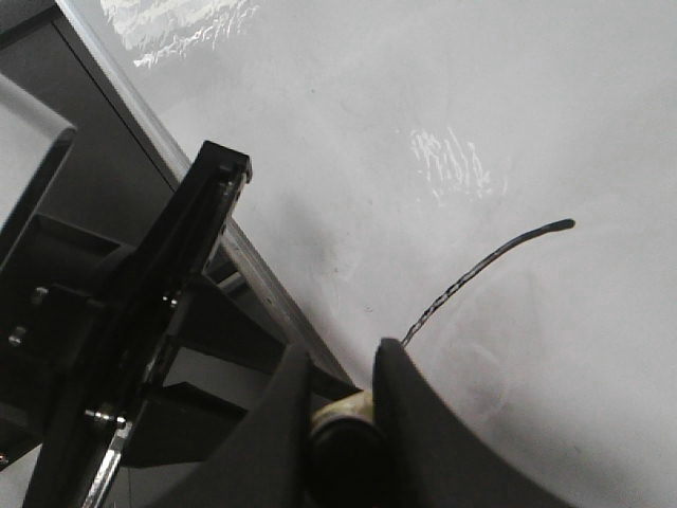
[request] which of point [236, 406] and point [337, 448] does the camera see from farther away
Format: JSON
[reply] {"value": "point [236, 406]"}
[request] From point [71, 373], how far is point [236, 406] (cm)? Format: JSON
[reply] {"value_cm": 5.2}
[request] Depth check: is point [520, 264] in front of point [400, 466] from the camera's point of view? Format: JSON
[reply] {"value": false}
[request] Along the viewing direction, how far away is point [54, 461] (cm)? Format: JSON
[reply] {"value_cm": 15.9}
[request] I'd like the distance from the camera to point [21, 345]. Measure in cm. Format: JSON
[reply] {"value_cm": 16.1}
[request] distance from point [520, 264] to point [54, 461] (cm)? Format: JSON
[reply] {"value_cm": 18.2}
